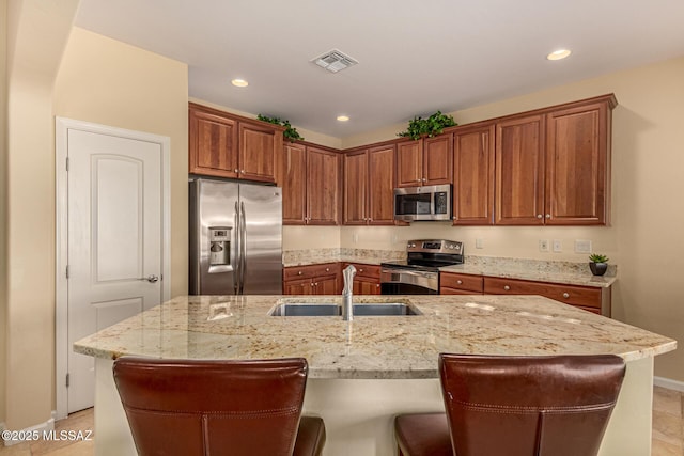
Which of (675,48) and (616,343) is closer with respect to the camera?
(616,343)

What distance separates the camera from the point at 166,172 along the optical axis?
2.81 meters

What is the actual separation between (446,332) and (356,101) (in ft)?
9.98

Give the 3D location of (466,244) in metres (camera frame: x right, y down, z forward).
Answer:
(1.49, 0.19, 4.06)

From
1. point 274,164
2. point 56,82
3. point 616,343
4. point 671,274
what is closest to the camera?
point 616,343

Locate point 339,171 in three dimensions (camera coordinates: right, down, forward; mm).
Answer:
(-39, -825, 4953)

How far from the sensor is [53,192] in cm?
228

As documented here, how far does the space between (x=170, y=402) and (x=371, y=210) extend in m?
3.99

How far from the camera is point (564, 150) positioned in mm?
3092

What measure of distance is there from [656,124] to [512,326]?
9.18ft

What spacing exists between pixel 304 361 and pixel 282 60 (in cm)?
267

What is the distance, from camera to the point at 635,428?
1211 mm

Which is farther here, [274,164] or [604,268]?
[274,164]

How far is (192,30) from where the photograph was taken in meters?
2.39

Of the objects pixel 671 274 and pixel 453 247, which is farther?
pixel 453 247

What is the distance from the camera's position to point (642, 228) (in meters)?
2.96

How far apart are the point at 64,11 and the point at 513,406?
2397mm

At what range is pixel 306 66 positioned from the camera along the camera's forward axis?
115 inches

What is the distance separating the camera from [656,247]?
2.90 metres

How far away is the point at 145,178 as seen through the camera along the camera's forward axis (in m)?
2.70

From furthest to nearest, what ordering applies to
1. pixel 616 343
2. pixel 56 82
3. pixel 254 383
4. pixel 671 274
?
pixel 671 274 → pixel 56 82 → pixel 616 343 → pixel 254 383

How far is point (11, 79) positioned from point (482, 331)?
294 centimetres

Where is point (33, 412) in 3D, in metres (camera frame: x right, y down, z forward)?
(-1.98, 1.18, 2.18)
